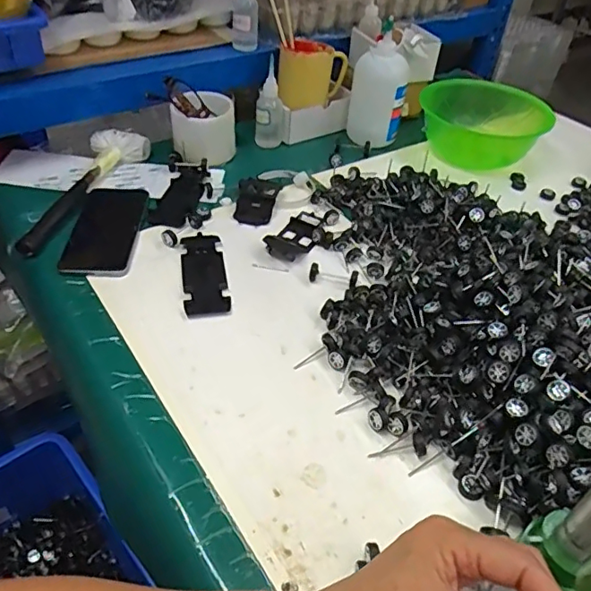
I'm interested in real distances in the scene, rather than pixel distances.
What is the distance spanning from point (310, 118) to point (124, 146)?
27.8 centimetres

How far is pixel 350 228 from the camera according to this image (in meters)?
0.659

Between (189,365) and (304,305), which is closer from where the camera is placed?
(189,365)

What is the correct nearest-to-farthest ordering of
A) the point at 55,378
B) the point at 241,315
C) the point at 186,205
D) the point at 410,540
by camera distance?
the point at 410,540 < the point at 241,315 < the point at 186,205 < the point at 55,378

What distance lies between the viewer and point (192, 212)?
669mm

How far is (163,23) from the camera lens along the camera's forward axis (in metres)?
0.790

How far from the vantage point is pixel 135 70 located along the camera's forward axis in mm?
757

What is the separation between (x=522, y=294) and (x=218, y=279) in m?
0.303

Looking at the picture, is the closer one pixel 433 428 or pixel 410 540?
pixel 410 540

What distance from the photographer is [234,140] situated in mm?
785

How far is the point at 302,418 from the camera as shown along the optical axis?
1.552ft

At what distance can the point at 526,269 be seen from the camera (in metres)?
0.514

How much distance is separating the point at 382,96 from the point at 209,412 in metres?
0.539

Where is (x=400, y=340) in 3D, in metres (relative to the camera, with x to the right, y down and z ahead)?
(0.100, 0.043, 0.514)

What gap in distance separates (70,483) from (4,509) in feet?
0.361

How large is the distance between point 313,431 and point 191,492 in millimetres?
113

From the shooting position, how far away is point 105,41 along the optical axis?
0.764 metres

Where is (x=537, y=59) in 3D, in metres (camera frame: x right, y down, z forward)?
(0.561, -0.547, 1.256)

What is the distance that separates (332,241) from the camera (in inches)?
25.44

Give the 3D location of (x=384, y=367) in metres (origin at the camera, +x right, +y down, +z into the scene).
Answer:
(0.082, 0.067, 0.501)

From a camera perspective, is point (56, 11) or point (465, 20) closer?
point (56, 11)

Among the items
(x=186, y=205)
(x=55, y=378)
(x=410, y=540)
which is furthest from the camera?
(x=55, y=378)

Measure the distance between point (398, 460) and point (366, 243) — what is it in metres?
0.280
